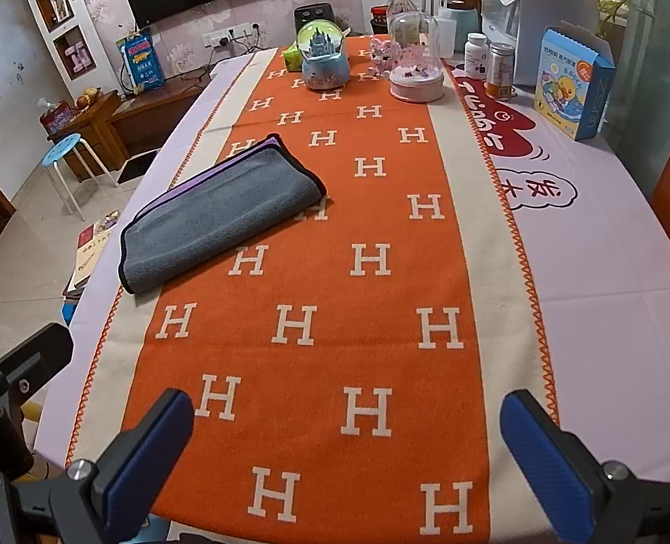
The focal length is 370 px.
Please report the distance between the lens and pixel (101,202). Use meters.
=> By my estimate, pixel (101,202) is 2.02 meters from the camera.
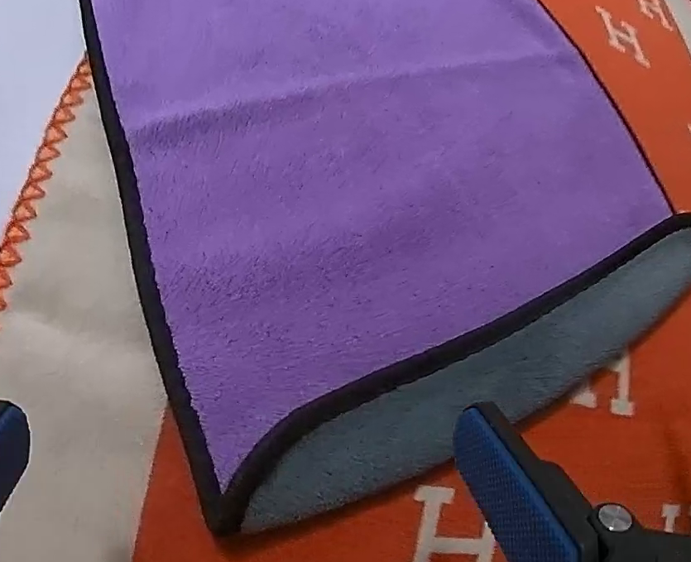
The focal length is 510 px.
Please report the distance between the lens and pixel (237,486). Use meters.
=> By my estimate, pixel (237,486) is 0.14 meters from the camera.
